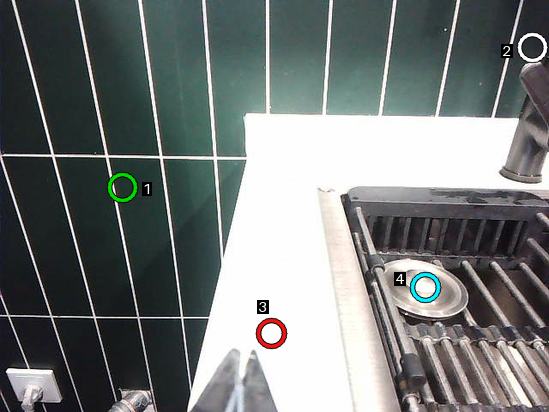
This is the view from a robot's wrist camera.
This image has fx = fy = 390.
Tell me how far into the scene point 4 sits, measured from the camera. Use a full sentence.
The picture puts point 4 at a depth of 37.4 cm.
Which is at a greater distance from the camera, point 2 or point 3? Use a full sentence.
As for point 2 and point 3, the farther away is point 2.
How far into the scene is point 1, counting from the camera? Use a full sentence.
Point 1 has a depth from the camera of 59.0 cm.
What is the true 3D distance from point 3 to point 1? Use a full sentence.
distance from point 3 to point 1 is roughly 42.9 cm
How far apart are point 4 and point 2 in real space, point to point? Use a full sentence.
Point 4 and point 2 sit about 35.9 cm from each other.
